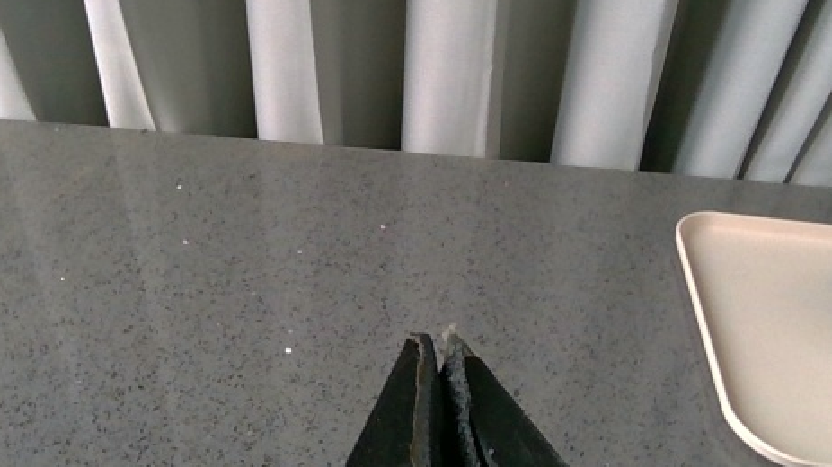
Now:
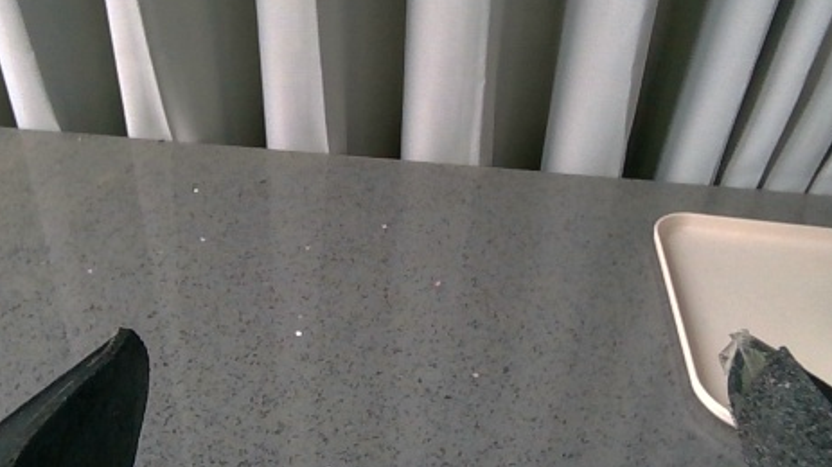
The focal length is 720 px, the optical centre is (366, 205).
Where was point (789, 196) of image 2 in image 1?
[820, 191]
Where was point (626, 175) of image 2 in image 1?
[643, 167]
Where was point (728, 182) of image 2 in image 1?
[753, 175]
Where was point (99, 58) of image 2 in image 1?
[77, 43]
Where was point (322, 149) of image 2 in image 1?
[316, 140]
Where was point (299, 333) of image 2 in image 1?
[289, 350]
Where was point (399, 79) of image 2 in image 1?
[399, 65]
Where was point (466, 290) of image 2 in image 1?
[471, 299]
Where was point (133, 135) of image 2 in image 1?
[114, 124]
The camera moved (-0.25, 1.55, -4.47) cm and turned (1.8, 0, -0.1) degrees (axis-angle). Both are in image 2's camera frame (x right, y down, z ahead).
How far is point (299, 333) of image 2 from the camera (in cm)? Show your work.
Same point in image 1: (289, 350)
Lens distortion: small
With the camera's turn undone = (289, 350) rotated by (-1.8, 0, 0.1) degrees = (288, 374)
Parallax in y = 374 − 333 = 41 px
Pixels from centre = 374 − 205 = 169 px
Depth = (focal length × move down − pixels from centre × move ahead) ÷ parallax = (720 × 1.55 − 169 × (-4.47)) ÷ 41 = (1116 − (-755.43)) ÷ 41 = 1871.43 ÷ 41 = 45.6 cm
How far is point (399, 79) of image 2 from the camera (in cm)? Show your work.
Same point in image 1: (399, 65)
Lens distortion: small
With the camera's turn undone = (399, 65) rotated by (-1.8, 0, 0.1) degrees = (399, 88)
Parallax in y = 88 − 79 = 9 px, too small to triangulate
Depth ≈ 67.1 cm
